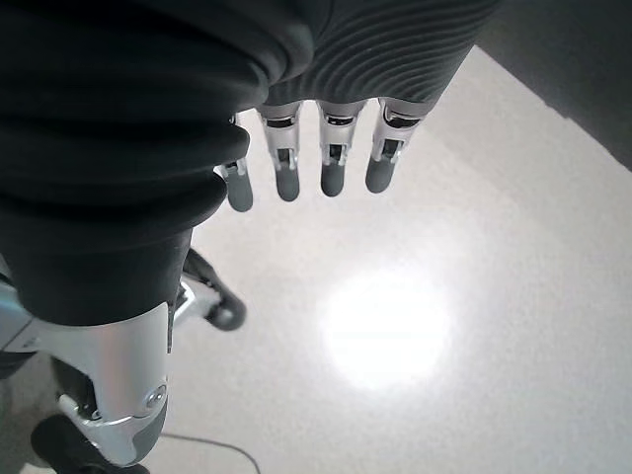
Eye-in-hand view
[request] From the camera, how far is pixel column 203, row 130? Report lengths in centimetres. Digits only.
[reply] 5.2
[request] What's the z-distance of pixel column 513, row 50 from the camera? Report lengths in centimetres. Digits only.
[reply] 53.3
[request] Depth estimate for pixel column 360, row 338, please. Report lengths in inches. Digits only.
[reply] 20.0
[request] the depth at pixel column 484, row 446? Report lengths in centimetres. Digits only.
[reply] 51.9
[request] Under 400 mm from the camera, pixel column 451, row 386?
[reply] No.
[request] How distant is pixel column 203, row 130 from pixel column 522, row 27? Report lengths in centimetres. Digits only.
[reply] 72.1
